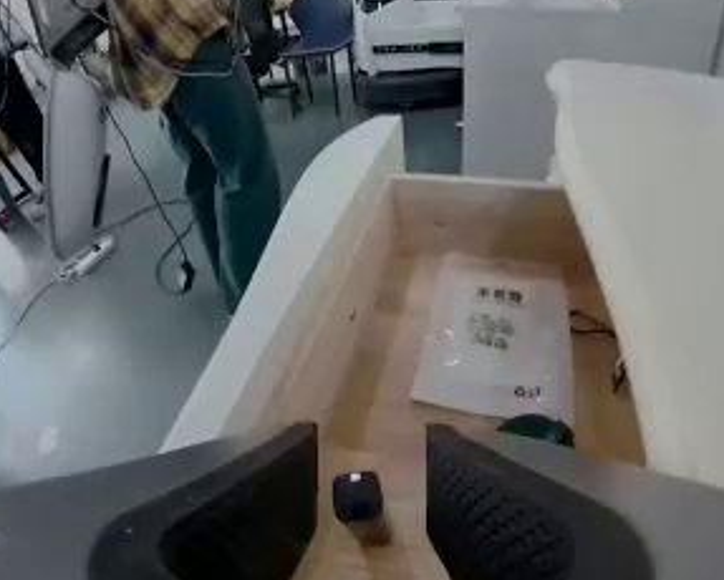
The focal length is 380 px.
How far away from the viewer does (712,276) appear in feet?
0.414

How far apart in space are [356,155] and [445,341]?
0.544ft

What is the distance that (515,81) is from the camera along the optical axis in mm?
765

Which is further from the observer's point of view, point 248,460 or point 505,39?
point 505,39

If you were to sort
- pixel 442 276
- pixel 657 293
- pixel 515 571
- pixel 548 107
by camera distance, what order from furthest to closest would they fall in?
pixel 548 107 > pixel 442 276 > pixel 657 293 > pixel 515 571

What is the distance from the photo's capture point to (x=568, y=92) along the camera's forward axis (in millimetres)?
270

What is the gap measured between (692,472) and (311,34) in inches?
99.19

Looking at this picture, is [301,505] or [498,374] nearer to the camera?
[301,505]

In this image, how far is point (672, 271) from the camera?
0.134 meters

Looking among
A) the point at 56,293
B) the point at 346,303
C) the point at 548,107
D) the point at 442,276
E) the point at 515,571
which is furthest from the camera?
the point at 56,293

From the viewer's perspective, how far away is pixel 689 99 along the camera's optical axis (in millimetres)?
240

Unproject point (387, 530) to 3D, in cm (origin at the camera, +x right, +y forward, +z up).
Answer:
(1.4, 20.8, -14.0)

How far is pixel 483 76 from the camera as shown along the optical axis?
30.76 inches

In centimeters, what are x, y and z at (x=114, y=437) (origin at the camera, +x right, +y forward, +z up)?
(-71.9, 100.3, -44.9)

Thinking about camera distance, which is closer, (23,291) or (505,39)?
(505,39)

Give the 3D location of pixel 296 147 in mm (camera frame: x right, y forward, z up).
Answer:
(-369, 1998, 782)

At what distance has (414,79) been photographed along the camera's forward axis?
2.035m

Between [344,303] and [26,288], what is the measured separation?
1.949m

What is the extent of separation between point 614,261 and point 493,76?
81.4 centimetres

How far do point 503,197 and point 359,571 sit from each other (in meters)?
0.282

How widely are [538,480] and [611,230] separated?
0.131 meters

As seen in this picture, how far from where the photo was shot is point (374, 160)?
0.290 m

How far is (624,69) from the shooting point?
0.984 feet
